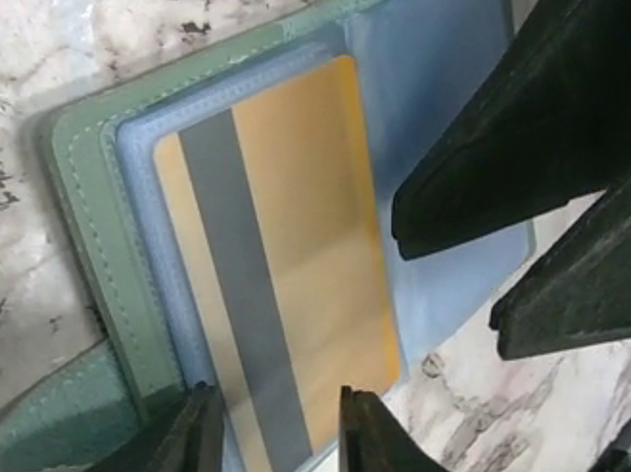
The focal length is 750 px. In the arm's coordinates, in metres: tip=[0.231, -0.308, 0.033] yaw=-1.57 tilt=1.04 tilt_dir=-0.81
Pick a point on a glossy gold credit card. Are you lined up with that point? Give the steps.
Glossy gold credit card: at (298, 227)
Going straight down, the gripper lands at: (236, 395)
Error right in the image: about 0.015 m
Error up in the image: about 0.033 m
Image right, in the arm's axes = (cos(yaw), sin(yaw)) = (cos(-1.57), sin(-1.57)) = (0.001, -1.000)
Image up, in the arm's axes = (-sin(yaw), cos(yaw)) = (1.000, 0.001)
Move = error right * image right + error up * image up = 0.015 * (0.001, -1.000) + 0.033 * (1.000, 0.001) = (0.033, -0.015) m
Target = tip + move = (0.231, -0.308) + (0.033, -0.015) = (0.264, -0.323) m
Distance to move = sqrt(0.033^2 + (-0.015)^2) = 0.036 m
Lined up (within 0.02 m)? 0.036 >= 0.02, so no
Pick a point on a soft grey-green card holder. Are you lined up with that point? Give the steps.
Soft grey-green card holder: at (87, 210)
Going straight down, the gripper lands at: (236, 395)
Error right in the image: about -0.031 m
Error up in the image: about 0.040 m
Image right, in the arm's axes = (cos(yaw), sin(yaw)) = (cos(-1.57), sin(-1.57)) = (0.001, -1.000)
Image up, in the arm's axes = (-sin(yaw), cos(yaw)) = (1.000, 0.001)
Move = error right * image right + error up * image up = -0.031 * (0.001, -1.000) + 0.040 * (1.000, 0.001) = (0.040, 0.031) m
Target = tip + move = (0.231, -0.308) + (0.040, 0.031) = (0.271, -0.277) m
Distance to move = sqrt(0.040^2 + 0.031^2) = 0.051 m
Lined up (within 0.02 m)? 0.051 >= 0.02, so no
